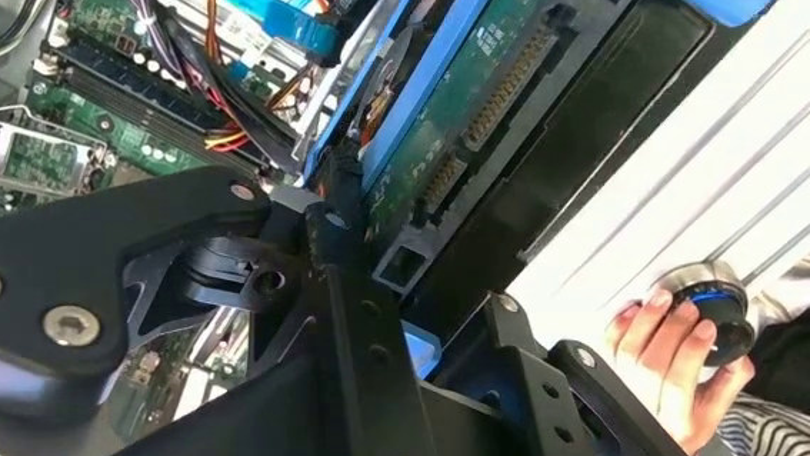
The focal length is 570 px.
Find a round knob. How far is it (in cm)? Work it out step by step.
Pixel: (710, 285)
Edge pixels: (687, 264), (742, 355)
Span in pixels = sqrt((742 - 687)**2 + (355 - 264)**2) = 106 px
Actual span ~ 7.3 cm
Distance from the camera = focal length * actual span / span in pixels = 570 * 7.3 / 106 = 39.3 cm
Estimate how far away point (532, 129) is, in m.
0.107
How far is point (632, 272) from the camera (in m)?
0.435
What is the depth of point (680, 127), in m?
0.375
